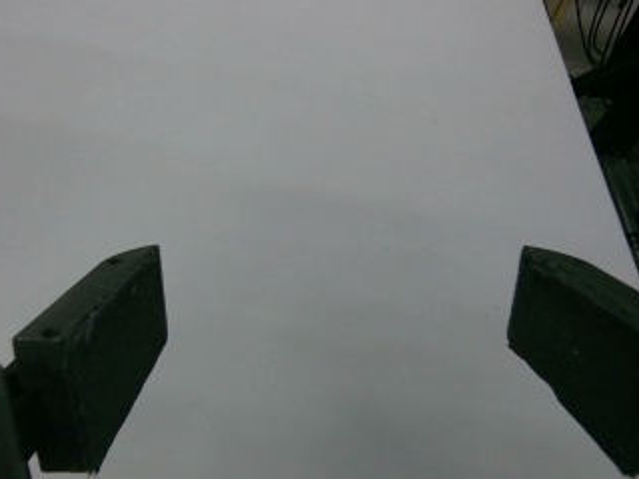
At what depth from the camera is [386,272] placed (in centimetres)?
17.0

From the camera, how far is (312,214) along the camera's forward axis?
18.4cm

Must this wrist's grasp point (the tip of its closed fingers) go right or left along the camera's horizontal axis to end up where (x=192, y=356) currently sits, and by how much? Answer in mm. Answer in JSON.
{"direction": "left", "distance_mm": 46}

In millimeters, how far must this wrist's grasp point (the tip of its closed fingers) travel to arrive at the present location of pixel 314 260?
58

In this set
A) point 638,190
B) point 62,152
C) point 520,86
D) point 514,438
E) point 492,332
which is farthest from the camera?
point 638,190

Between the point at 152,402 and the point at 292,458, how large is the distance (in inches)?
1.81

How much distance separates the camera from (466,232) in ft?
0.614

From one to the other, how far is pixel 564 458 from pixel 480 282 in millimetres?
64

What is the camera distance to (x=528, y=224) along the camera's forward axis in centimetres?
19.4

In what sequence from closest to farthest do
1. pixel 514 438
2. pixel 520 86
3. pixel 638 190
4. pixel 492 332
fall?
1. pixel 514 438
2. pixel 492 332
3. pixel 520 86
4. pixel 638 190

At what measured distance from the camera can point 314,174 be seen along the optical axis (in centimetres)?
19.9

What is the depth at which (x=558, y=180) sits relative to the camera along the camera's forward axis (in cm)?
21.4

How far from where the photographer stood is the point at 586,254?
0.616 ft

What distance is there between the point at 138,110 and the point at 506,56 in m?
0.227

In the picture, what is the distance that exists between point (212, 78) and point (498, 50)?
18.5 cm

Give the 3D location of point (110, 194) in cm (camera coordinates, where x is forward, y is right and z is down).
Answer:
(17.8, -8.8, -1.9)

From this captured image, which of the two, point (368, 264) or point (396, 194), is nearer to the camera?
point (368, 264)

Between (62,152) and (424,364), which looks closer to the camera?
(424,364)

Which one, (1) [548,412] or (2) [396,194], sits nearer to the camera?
(1) [548,412]

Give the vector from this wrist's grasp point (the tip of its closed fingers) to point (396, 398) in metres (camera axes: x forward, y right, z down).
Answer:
(0.028, 0.021, 0.043)

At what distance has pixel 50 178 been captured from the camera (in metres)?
0.180

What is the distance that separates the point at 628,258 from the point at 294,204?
0.143m

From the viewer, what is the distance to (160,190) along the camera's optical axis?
0.183m

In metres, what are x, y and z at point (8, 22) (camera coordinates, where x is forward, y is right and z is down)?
(0.249, -0.186, -0.130)

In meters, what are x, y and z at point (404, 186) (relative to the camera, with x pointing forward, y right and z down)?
(0.200, 0.038, -0.024)

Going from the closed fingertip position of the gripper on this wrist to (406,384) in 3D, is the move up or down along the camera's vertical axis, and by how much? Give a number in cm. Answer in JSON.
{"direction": "down", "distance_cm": 3.9}

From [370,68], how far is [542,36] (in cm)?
13.6
